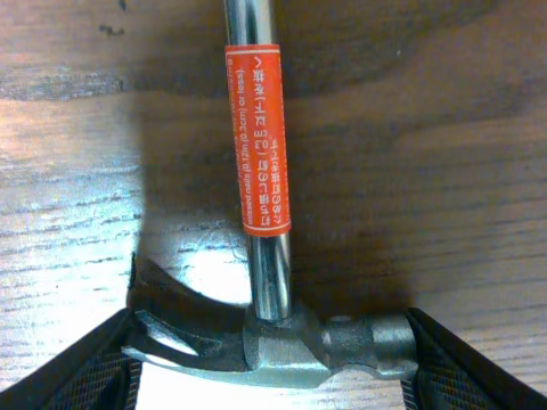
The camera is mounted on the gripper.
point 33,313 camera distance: 9.6 cm
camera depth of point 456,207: 8.6 cm
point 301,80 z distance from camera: 7.6 cm
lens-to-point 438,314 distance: 9.7 cm
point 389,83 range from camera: 7.7 cm
